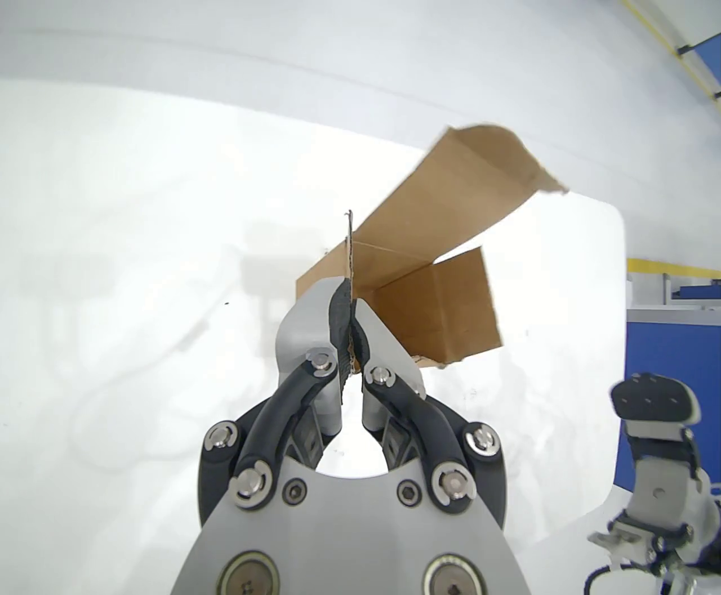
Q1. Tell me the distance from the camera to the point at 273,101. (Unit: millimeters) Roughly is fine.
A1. Around 925 mm.

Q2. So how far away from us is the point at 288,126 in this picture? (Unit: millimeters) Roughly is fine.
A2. Around 269 mm.

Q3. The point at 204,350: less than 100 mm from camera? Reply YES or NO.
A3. NO.

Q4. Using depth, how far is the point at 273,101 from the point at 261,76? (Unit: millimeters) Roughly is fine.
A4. Around 94 mm.

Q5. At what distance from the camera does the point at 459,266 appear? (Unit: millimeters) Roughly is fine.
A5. Around 181 mm.

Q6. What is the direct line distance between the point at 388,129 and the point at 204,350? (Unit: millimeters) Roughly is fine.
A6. Around 1188 mm.

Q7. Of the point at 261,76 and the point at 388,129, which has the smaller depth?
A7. The point at 261,76.

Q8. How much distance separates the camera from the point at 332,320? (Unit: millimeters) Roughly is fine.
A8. Around 108 mm.

